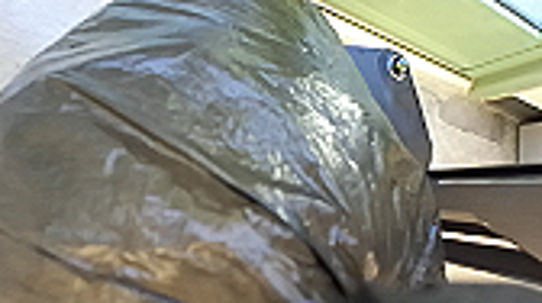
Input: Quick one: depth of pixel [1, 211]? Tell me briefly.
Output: Depth: 94 mm.
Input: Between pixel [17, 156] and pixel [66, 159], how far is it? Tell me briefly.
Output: They're about 17 mm apart.
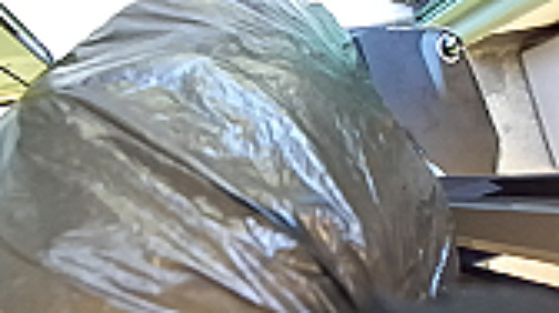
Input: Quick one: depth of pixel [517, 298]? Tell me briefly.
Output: Depth: 105 mm.
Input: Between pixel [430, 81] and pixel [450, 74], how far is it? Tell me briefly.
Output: They're about 50 mm apart.
